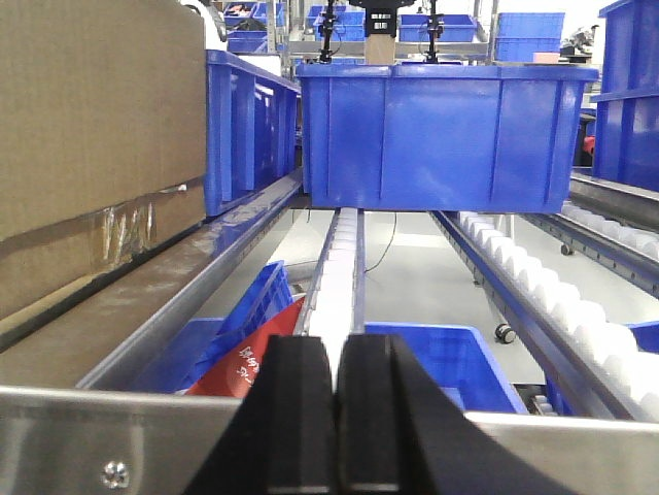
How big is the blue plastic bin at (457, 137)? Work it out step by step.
True span ≈ 33.2 cm
Endpoints: (304, 135), (574, 140)
Span in the image = √((574 - 304)² + (140 - 135)²) = 270 px
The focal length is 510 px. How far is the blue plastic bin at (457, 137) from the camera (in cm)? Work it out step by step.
Depth = focal length · true span / span in the image = 510 · 33.2 / 270 = 62.7 cm
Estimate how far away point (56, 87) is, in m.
0.26
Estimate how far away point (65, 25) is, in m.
0.26
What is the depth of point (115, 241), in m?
0.33
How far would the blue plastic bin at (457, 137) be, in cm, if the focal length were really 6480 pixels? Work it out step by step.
Depth = focal length · true span / span in the image = 6480 · 33.2 / 270 = 796.8 cm
